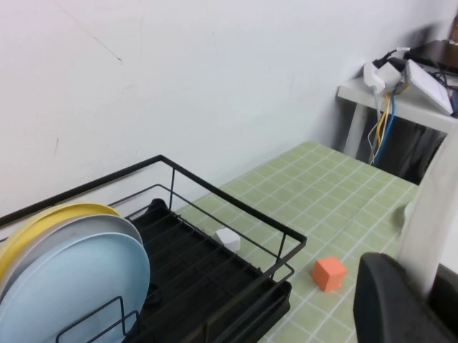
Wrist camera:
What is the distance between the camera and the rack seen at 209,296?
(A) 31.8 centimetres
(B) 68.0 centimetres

(B)

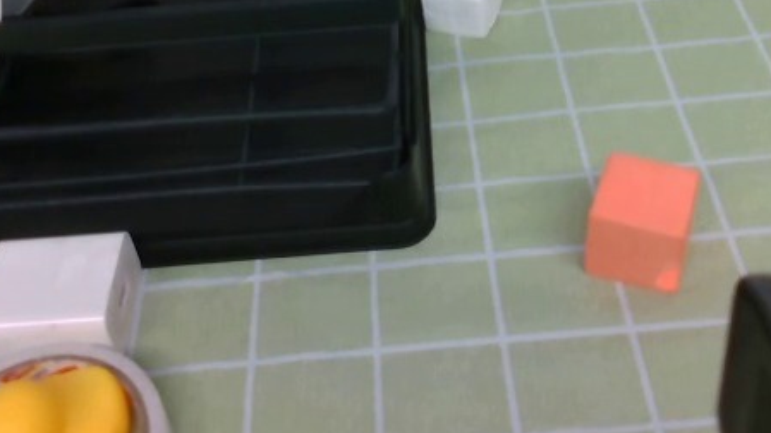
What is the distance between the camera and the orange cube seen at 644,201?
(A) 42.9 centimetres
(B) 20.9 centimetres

(A)

